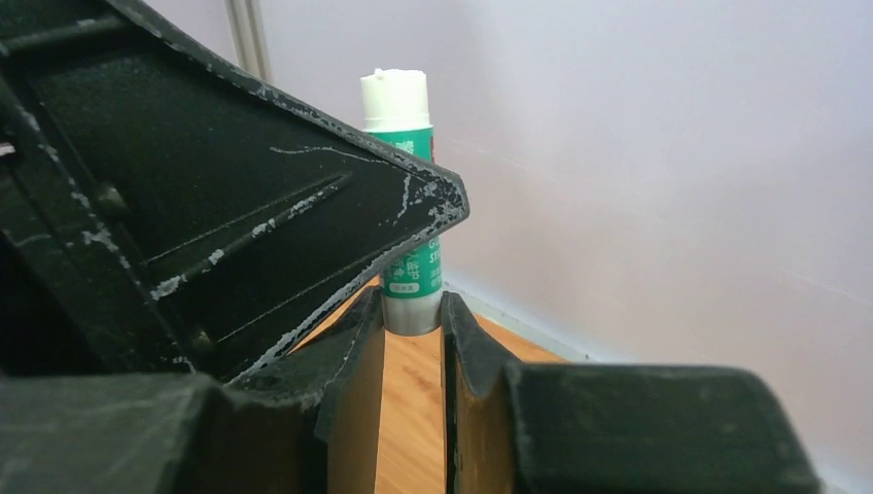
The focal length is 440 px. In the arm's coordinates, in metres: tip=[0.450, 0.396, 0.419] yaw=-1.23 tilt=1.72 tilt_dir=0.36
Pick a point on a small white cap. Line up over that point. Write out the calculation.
Small white cap: at (392, 87)
Going straight down, the gripper lands at: (414, 297)
Error right in the picture ≈ -0.008 m
Error up in the picture ≈ 0.009 m
Picture right, in the arm's axes = (cos(yaw), sin(yaw)) = (cos(-1.23), sin(-1.23)) = (0.334, -0.942)
Picture up, in the arm's axes = (-sin(yaw), cos(yaw)) = (0.942, 0.334)
Move = error right · picture right + error up · picture up = -0.008 · (0.334, -0.942) + 0.009 · (0.942, 0.334) = (0.006, 0.011) m
Goal = tip + move = (0.450, 0.396) + (0.006, 0.011) = (0.456, 0.407) m
Length of the move = √(0.006² + 0.011²) = 0.013 m
Lined up already (within 0.02 m)? 0.013 < 0.02, so yes
